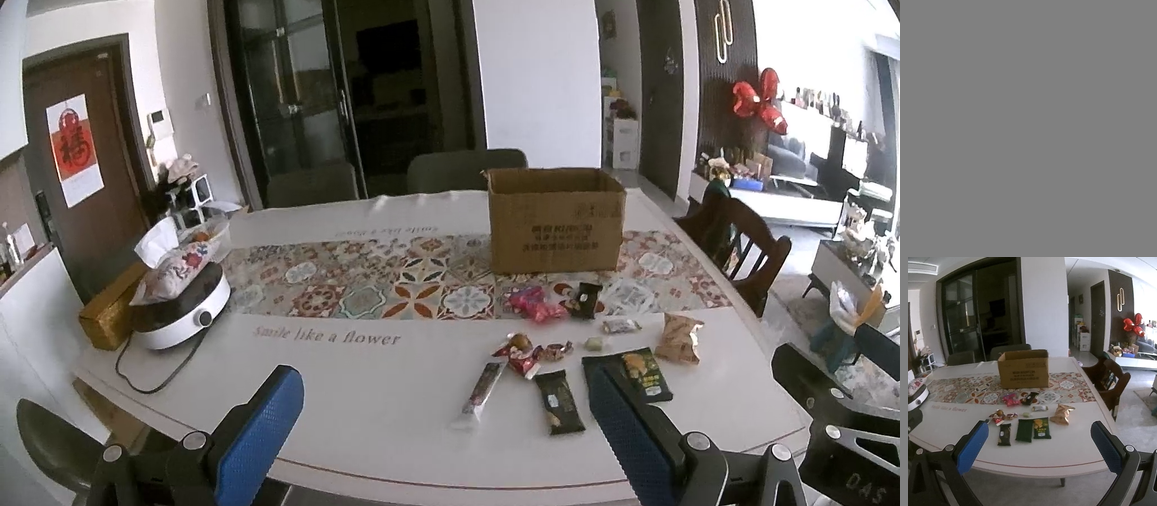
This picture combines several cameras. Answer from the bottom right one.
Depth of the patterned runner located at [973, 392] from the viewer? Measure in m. around 0.585 m
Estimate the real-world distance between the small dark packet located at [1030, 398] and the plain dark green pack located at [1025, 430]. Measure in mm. around 170 mm
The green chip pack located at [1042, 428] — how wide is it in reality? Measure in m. around 0.047 m
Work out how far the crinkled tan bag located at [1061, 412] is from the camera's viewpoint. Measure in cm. around 40.4 cm
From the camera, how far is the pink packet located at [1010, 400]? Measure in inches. around 19.2 in
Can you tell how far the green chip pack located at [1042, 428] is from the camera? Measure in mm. around 370 mm
